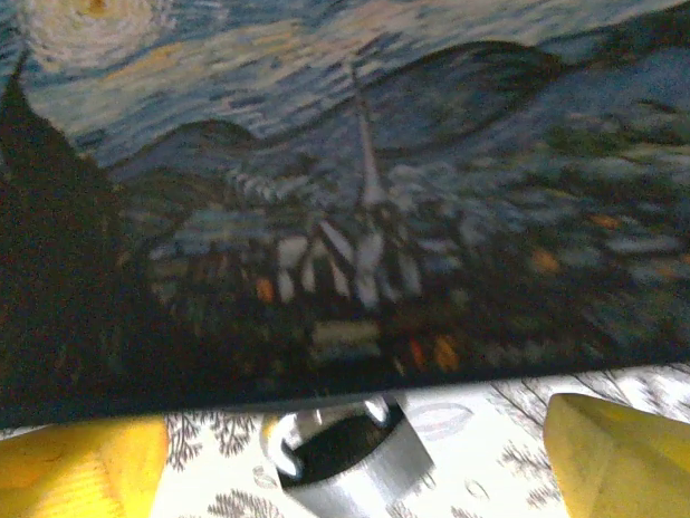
Query: Identify whichever of point column 178, row 191 and point column 466, row 488 lies farther from the camera.
1. point column 178, row 191
2. point column 466, row 488
Result: 2
Query: Out of the tin at column 365, row 193 and the padlock at column 345, row 452, which is closer in?
1. the tin
2. the padlock
Result: 1
Query: Give me the depth of point column 87, row 72.
1. 13.2cm
2. 3.0cm
3. 6.3cm
Result: 3
Query: What's the camera depth reading for point column 411, row 54?
1. 2.4cm
2. 10.1cm
3. 6.2cm
4. 3.8cm
Result: 3
Query: How do point column 203, row 502 and point column 360, row 441 compare, which is closer to the camera?
1. point column 360, row 441
2. point column 203, row 502
Result: 1
